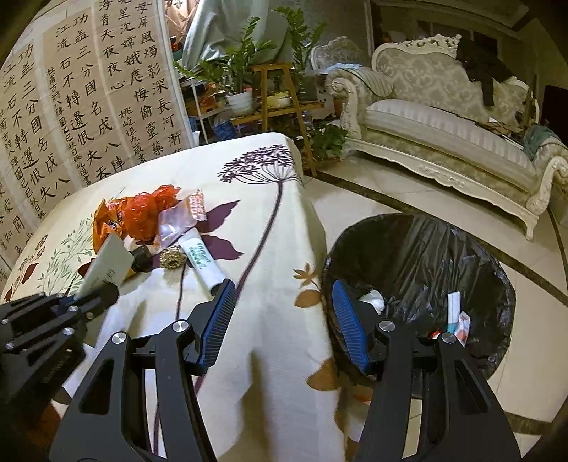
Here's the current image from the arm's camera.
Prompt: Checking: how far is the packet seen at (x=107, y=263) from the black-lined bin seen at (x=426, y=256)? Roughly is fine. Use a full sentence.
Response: The real-world distance between the packet seen at (x=107, y=263) and the black-lined bin seen at (x=426, y=256) is approximately 16 inches.

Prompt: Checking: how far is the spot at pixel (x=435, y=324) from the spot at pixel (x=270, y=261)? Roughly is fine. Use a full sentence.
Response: The real-world distance between the spot at pixel (x=435, y=324) and the spot at pixel (x=270, y=261) is approximately 10 inches.

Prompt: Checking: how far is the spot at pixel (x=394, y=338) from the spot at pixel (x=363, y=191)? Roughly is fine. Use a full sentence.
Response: The real-world distance between the spot at pixel (x=394, y=338) and the spot at pixel (x=363, y=191) is approximately 52 inches.

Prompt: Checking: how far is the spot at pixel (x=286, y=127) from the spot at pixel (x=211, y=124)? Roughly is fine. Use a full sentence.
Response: The real-world distance between the spot at pixel (x=286, y=127) and the spot at pixel (x=211, y=124) is approximately 20 inches.

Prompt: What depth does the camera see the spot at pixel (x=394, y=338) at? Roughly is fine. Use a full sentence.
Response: The spot at pixel (x=394, y=338) appears at a camera distance of 3 inches.

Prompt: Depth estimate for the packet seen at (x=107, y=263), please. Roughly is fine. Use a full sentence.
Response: Along the camera's viewing axis, the packet seen at (x=107, y=263) is 5 inches out.

